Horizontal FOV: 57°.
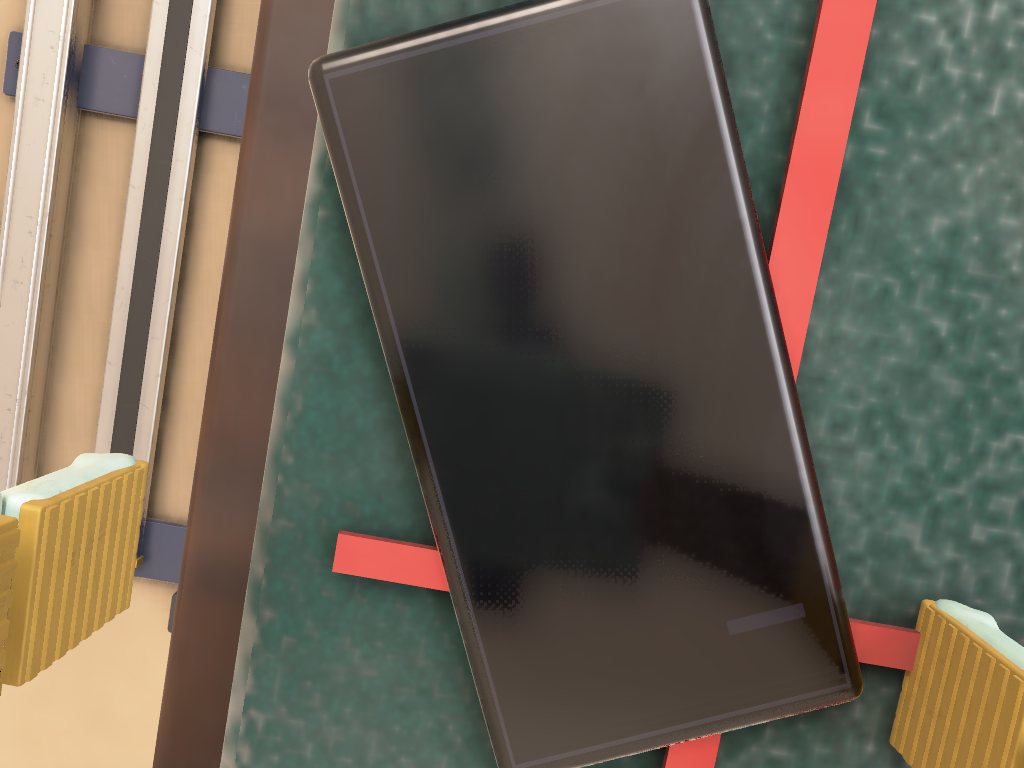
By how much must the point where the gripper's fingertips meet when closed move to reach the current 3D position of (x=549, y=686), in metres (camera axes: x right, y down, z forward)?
(0.006, 0.015, -0.003)

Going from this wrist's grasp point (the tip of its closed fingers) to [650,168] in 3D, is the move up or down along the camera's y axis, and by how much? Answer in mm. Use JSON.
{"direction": "up", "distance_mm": 88}

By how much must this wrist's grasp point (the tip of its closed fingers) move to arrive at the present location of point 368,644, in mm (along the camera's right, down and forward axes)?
(-32, 8, 4)

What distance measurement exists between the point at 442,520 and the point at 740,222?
82 millimetres

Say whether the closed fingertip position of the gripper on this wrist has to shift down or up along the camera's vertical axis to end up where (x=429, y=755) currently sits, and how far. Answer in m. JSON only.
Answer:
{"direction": "down", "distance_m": 0.033}

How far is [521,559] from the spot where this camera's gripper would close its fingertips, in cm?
1.3

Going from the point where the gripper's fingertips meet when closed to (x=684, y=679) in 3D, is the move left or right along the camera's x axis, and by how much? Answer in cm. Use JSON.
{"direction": "right", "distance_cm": 3.3}

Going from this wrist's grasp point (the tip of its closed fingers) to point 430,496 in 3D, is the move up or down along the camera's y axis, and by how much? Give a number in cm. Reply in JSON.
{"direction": "up", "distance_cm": 2.4}

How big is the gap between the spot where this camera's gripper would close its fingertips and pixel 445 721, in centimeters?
3.0

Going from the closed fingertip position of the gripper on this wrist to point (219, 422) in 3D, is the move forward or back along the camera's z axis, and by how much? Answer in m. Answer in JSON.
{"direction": "forward", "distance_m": 0.054}

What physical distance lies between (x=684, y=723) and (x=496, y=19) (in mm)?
144

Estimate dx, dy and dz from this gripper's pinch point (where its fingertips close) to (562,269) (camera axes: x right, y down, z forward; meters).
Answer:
(0.008, -0.069, -0.013)

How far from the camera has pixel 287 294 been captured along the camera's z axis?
0.245 meters

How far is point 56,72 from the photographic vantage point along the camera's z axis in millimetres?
865

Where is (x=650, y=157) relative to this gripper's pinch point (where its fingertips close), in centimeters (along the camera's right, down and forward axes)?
(2.4, -9.0, -1.5)

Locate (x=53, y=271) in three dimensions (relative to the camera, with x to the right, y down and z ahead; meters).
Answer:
(-0.442, -0.108, 0.907)

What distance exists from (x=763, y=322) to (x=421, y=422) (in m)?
0.069

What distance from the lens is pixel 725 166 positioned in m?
0.180

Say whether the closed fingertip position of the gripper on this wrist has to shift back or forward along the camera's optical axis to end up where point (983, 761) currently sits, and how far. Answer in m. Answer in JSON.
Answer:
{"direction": "back", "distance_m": 0.030}

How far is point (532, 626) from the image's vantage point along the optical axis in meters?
0.190
